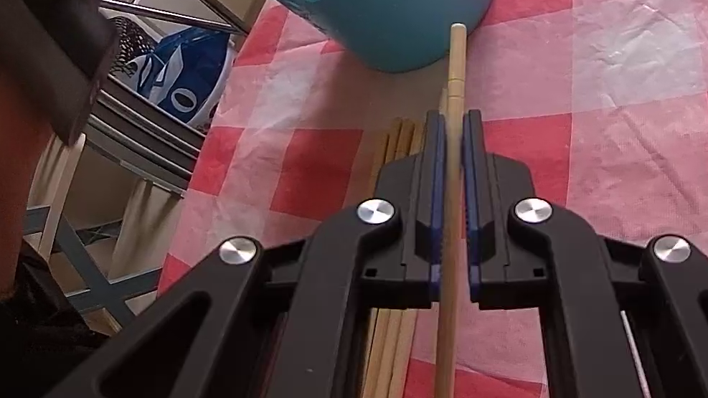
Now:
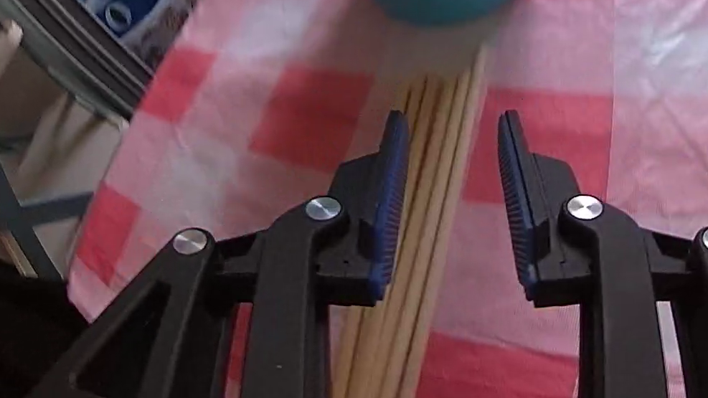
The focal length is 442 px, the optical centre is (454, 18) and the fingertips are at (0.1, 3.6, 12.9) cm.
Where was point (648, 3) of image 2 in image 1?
[608, 4]
